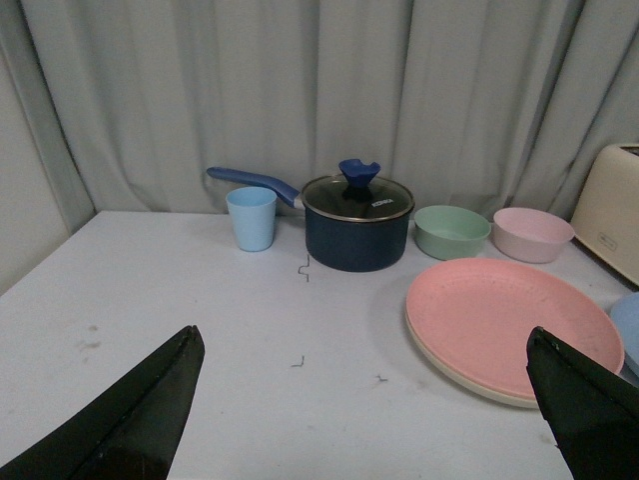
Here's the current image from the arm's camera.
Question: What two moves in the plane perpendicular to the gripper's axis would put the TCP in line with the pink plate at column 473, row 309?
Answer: 0.186 m to the right, then 0.250 m down

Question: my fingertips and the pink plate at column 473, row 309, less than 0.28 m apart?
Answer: No

